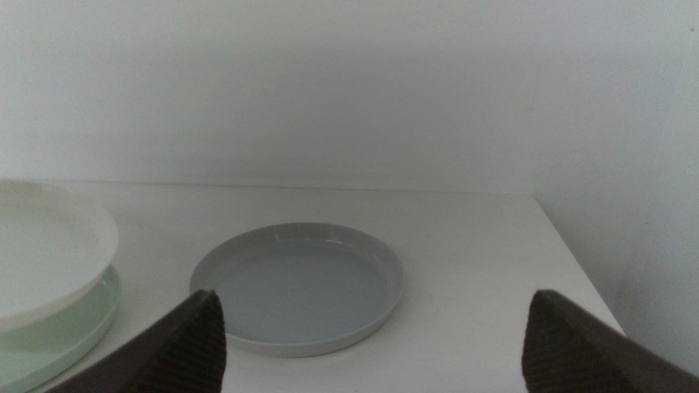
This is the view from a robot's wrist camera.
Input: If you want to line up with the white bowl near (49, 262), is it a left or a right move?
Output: left
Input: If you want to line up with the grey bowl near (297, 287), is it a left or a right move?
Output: left
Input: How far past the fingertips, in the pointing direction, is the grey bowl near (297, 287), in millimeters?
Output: approx. 291 millimeters
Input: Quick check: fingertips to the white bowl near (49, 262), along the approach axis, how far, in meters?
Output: approx. 0.303 meters
